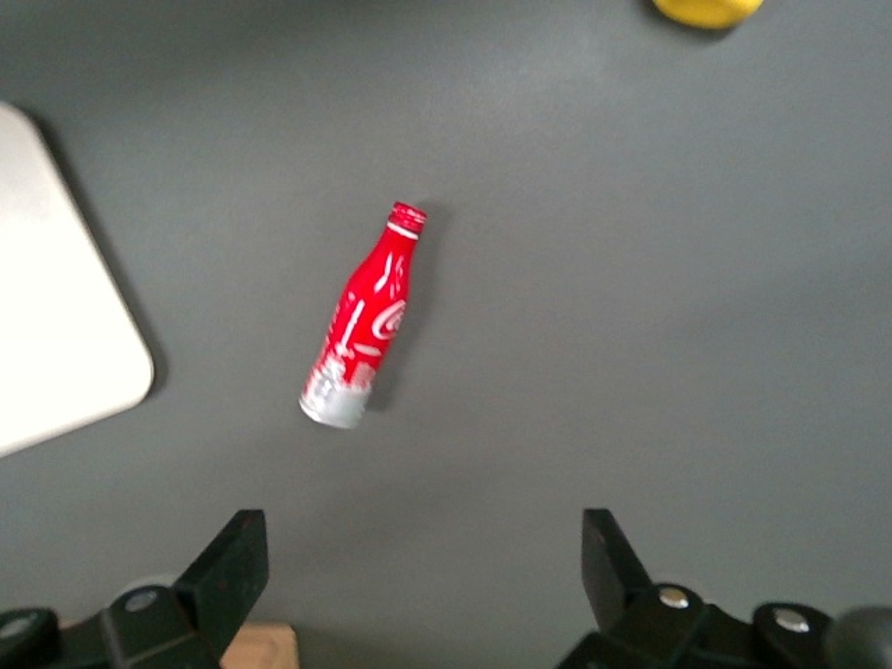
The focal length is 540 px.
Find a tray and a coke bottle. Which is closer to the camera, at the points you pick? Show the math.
Tray: at (56, 347), depth ≈ 46.4 cm
Coke bottle: at (360, 324), depth ≈ 41.2 cm
Depths: 41.2 < 46.4
Closer to the camera: coke bottle
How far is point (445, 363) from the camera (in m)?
0.476
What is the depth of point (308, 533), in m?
0.504
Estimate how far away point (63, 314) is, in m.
0.460
